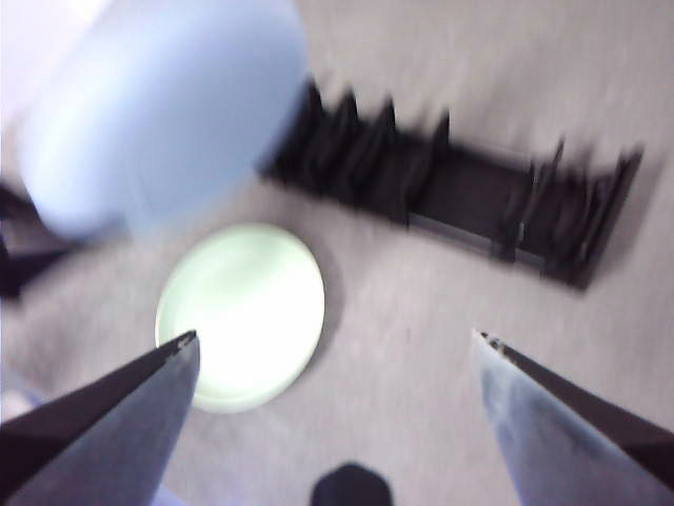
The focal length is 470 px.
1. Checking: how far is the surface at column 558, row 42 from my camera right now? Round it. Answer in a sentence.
The depth is 0.55 m.
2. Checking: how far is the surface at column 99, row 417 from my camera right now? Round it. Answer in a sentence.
The depth is 0.07 m.
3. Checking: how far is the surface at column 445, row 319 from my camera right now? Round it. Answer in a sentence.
The depth is 0.47 m.
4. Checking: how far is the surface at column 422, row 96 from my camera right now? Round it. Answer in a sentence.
The depth is 0.58 m.
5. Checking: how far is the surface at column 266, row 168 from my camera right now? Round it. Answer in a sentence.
The depth is 0.58 m.
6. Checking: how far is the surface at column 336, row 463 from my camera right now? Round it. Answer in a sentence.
The depth is 0.45 m.
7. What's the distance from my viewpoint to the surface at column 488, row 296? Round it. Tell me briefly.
Looks like 0.47 m.
